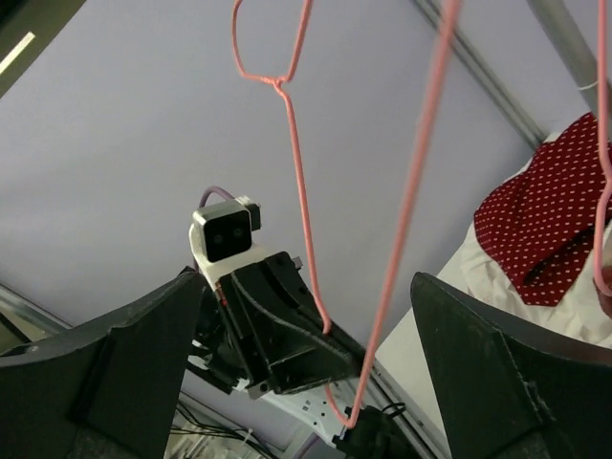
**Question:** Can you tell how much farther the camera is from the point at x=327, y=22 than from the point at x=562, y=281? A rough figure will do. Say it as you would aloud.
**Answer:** thirty centimetres

